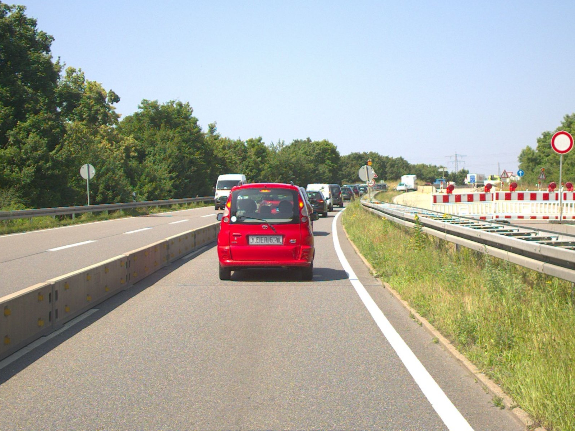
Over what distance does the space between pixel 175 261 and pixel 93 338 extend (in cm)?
1174

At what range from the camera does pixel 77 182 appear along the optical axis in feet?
235

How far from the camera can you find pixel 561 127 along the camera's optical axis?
4012 centimetres

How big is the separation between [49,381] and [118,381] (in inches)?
23.4

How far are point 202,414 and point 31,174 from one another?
54545mm

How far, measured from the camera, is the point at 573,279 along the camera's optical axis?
11.5 meters

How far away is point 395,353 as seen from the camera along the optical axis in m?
11.6

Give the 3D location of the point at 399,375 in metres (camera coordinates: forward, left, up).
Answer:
(10.29, -0.93, -1.33)

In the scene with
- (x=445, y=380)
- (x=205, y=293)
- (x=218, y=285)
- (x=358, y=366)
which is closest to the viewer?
(x=445, y=380)

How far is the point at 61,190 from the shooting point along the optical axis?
64.9m

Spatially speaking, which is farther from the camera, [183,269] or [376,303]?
[183,269]

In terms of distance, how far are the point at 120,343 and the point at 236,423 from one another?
4393 mm

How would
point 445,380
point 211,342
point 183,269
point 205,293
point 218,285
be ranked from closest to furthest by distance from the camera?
point 445,380, point 211,342, point 205,293, point 218,285, point 183,269

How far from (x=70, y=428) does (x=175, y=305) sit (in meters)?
8.47

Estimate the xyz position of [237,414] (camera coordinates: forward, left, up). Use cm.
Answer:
(841, 34, -135)

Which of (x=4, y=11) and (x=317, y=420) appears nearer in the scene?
(x=317, y=420)

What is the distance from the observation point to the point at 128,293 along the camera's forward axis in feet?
59.0

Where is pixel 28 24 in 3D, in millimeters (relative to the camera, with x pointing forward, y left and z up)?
(68243, 14392, 10535)

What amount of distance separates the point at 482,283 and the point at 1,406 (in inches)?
297

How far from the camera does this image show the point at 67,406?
28.5ft

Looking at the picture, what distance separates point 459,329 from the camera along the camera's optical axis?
40.6 ft

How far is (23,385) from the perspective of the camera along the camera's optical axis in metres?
9.68
